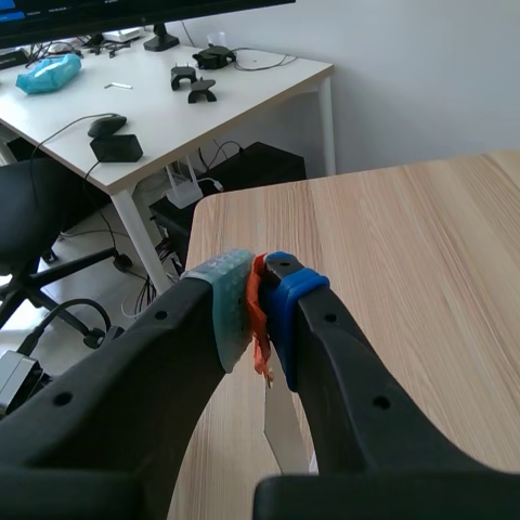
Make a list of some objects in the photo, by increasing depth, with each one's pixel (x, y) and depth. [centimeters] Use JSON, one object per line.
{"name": "small black box", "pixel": [112, 148], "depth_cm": 89.0}
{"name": "black computer mouse", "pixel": [105, 126], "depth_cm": 100.3}
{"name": "black game controller", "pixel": [212, 57], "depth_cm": 124.8}
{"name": "white router", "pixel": [184, 194], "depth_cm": 125.2}
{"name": "blue plastic package", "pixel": [51, 75], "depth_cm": 132.1}

